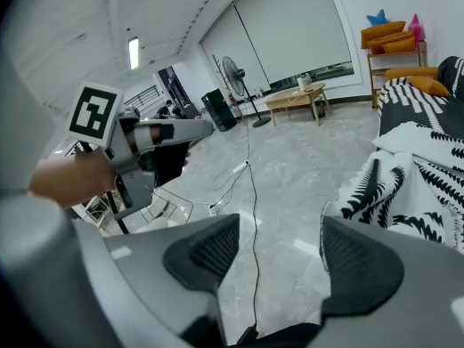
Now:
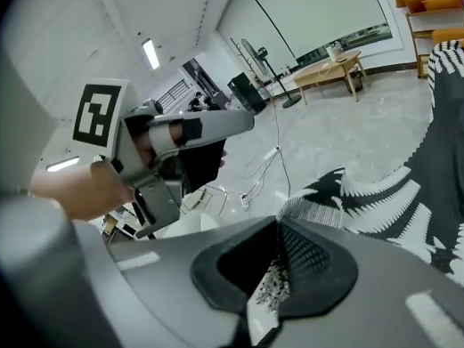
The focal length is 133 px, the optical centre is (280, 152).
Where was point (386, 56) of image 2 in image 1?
[347, 89]
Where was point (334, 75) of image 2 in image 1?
[301, 102]
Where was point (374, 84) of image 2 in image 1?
[334, 112]
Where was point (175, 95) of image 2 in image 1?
[143, 100]
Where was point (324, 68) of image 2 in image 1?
[293, 95]
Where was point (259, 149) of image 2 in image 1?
[228, 163]
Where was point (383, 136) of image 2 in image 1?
[338, 153]
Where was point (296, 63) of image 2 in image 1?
[269, 88]
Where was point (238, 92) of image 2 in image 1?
[211, 107]
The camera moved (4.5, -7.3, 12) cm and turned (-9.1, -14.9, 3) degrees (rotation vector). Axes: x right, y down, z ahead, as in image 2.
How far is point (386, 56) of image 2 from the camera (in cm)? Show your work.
Match in image 1: (347, 89)
Lens distortion: too large to triangulate
Depth by eye ≈ 115.9 cm
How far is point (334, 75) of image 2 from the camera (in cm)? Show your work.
Match in image 1: (301, 102)
Lens distortion: too large to triangulate
Depth by eye ≈ 118.6 cm
